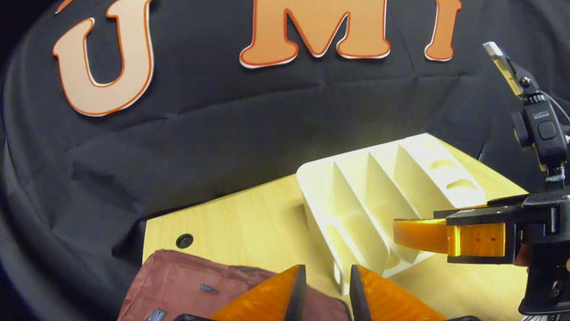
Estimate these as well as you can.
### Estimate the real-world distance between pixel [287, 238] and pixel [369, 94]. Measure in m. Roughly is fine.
0.48

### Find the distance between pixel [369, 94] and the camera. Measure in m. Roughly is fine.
0.58

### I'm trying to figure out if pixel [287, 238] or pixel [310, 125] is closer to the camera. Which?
pixel [287, 238]

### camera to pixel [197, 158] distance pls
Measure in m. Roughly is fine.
0.56

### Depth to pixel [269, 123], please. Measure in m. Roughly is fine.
0.55

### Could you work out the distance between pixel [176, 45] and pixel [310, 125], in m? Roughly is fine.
0.40

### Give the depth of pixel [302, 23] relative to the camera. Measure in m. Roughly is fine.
0.40

